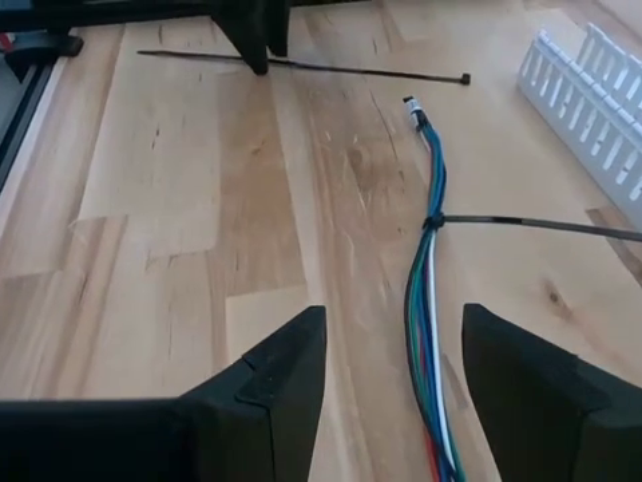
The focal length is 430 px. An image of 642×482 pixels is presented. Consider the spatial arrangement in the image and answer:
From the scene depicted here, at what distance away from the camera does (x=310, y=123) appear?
0.326m

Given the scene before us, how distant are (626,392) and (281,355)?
5.4cm

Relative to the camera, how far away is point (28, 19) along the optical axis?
1.393ft

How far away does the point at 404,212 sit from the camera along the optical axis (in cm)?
26.6

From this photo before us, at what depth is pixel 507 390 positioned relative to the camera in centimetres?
7.9

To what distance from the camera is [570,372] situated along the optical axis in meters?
0.067

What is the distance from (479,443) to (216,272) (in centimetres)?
15.7

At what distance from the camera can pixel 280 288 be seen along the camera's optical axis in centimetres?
23.5

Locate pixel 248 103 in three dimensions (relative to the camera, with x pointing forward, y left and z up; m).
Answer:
(0.345, 0.056, 0.107)

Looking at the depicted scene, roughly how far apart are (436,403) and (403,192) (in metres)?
0.136

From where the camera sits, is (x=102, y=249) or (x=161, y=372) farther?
(x=102, y=249)

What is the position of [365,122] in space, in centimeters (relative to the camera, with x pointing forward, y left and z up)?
(32.4, -3.4, 8.9)

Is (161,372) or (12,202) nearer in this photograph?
(161,372)

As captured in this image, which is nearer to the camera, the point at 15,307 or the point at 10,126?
the point at 15,307

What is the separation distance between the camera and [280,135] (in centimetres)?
31.9

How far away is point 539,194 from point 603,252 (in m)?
0.053

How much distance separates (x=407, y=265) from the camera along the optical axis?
0.789ft
